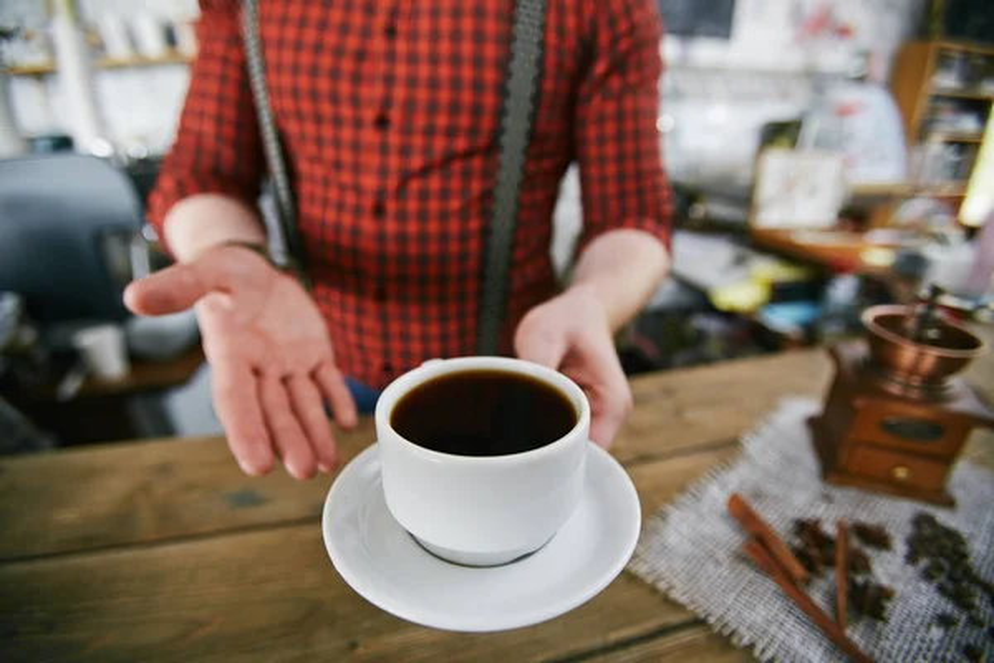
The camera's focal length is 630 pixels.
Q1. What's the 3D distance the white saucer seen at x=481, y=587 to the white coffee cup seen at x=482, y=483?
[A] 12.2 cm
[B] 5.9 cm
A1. [B]

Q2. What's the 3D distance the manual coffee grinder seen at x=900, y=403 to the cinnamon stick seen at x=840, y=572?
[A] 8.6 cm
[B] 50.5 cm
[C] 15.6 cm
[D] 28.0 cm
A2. [C]

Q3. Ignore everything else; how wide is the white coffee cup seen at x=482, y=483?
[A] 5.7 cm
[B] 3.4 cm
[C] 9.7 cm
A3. [C]

